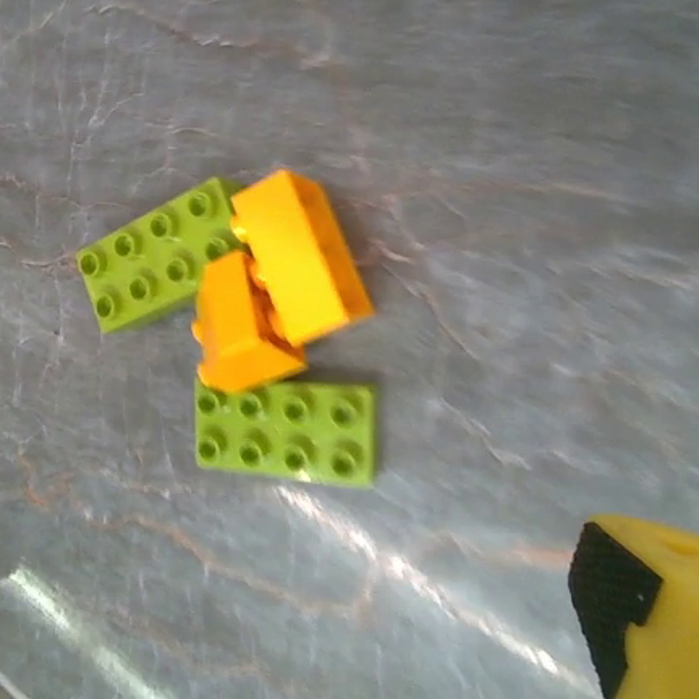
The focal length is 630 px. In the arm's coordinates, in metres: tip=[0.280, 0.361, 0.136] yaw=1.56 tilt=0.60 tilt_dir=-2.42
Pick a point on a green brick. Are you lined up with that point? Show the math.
Green brick: pixel (295, 431)
Going straight down, the gripper lands at: (429, 410)
Error right in the picture ≈ -0.042 m
Error up in the picture ≈ -0.008 m
Picture right, in the arm's axes = (cos(yaw), sin(yaw)) = (cos(1.56), sin(1.56)) = (0.011, 1.000)
Picture up, in the arm's axes = (-sin(yaw), cos(yaw)) = (-1.000, 0.011)
Move = error right * picture right + error up * picture up = -0.042 * (0.011, 1.000) + (-0.008) * (-1.000, 0.011) = (0.008, -0.042) m
New position = tip + move = (0.280, 0.361) + (0.008, -0.042) = (0.288, 0.319) m
Length of the move = sqrt(0.008^2 + (-0.042)^2) = 0.043 m
Lined up (within 0.02 m)? 0.043 >= 0.02, so no
